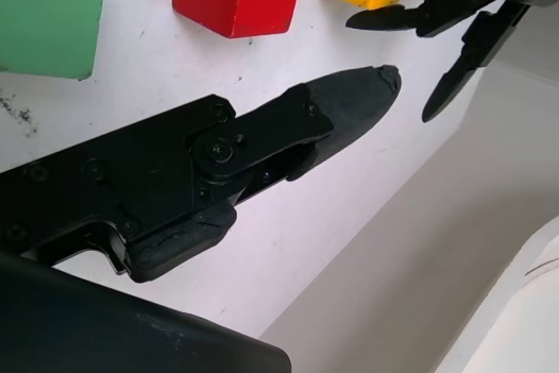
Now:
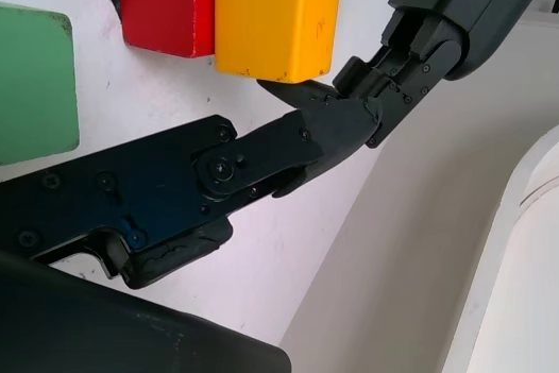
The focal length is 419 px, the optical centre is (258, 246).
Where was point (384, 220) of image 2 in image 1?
[391, 251]
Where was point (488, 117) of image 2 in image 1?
[520, 178]
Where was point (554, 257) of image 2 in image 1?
[549, 331]
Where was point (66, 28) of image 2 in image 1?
out of view
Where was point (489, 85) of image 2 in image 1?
[530, 147]
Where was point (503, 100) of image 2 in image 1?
[539, 165]
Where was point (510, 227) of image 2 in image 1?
[513, 290]
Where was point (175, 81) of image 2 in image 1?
[211, 51]
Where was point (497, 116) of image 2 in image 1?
[530, 179]
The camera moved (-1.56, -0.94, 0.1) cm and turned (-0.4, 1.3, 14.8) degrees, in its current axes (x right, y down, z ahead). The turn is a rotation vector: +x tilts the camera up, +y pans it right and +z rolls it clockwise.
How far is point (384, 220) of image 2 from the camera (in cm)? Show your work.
Match in image 1: (391, 251)
Lens distortion: small
With the camera's turn undone = (391, 251) rotated by (0.4, -1.3, -14.8) degrees = (377, 215)
Shift in x = 377 - 384 = -7 px, too small to triangulate
Depth by eye ≈ 97.4 cm
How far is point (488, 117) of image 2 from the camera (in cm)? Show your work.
Match in image 1: (520, 178)
Lens distortion: small
With the camera's turn undone = (520, 178) rotated by (0.4, -1.3, -14.8) degrees = (482, 113)
Shift in x = 482 - 488 = -6 px, too small to triangulate
Depth by eye ≈ 106.0 cm
